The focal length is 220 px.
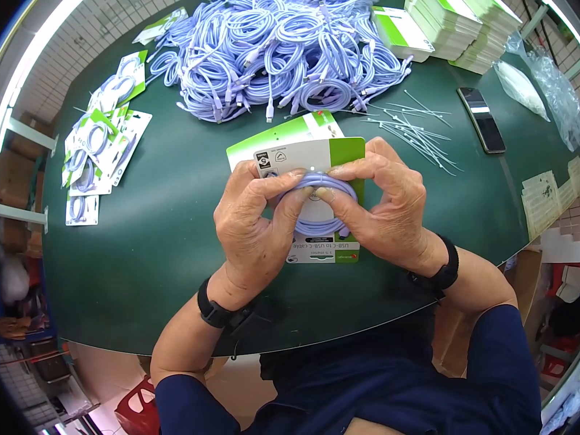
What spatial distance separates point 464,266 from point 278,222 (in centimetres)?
24.3

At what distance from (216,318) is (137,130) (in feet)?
1.45

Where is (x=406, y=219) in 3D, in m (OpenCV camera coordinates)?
(0.103, 0.002, 0.178)

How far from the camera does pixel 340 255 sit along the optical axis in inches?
11.34

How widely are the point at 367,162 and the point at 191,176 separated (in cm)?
31.4

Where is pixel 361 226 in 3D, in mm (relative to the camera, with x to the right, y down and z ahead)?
(65, 8, 196)

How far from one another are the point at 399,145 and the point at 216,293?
1.159 ft

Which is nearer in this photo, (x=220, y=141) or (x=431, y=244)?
(x=431, y=244)

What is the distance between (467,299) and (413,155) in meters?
0.25

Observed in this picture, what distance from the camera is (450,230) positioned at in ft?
0.97

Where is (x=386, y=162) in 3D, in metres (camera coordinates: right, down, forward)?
(0.078, -0.045, 0.166)

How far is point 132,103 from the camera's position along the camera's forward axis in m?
0.42

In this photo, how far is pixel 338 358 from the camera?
1.023 feet

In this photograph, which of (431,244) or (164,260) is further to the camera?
(164,260)

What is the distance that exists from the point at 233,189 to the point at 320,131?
0.643 ft

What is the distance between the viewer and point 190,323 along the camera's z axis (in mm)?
237

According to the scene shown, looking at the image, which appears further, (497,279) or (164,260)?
(164,260)

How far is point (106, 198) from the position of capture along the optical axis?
1.275 ft

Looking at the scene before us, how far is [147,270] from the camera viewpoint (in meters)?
0.35

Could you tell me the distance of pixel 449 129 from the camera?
0.32 metres

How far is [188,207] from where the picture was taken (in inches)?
14.06
